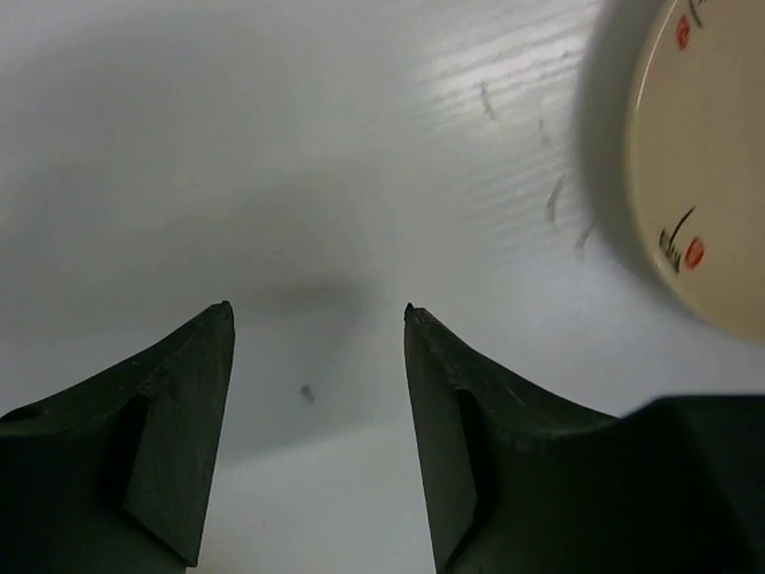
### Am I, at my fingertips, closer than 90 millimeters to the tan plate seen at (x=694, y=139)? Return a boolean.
False

